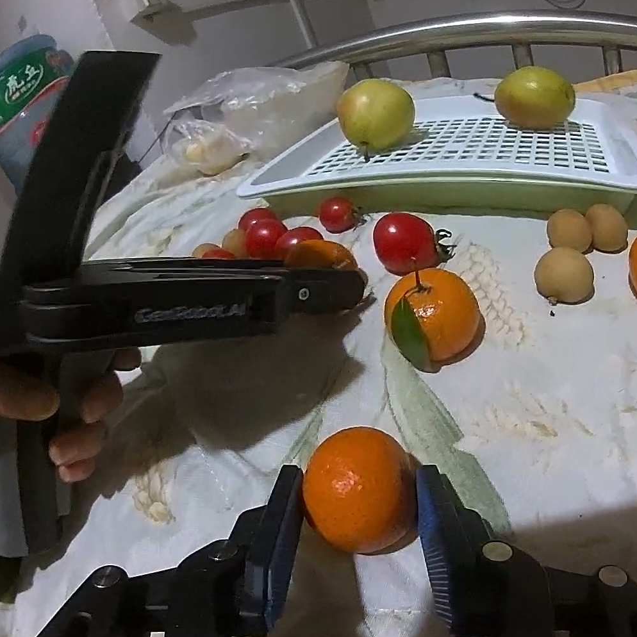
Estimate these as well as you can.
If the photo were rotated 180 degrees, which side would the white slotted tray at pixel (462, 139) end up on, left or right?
Left.
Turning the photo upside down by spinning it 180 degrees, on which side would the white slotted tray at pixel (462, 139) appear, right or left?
Left.
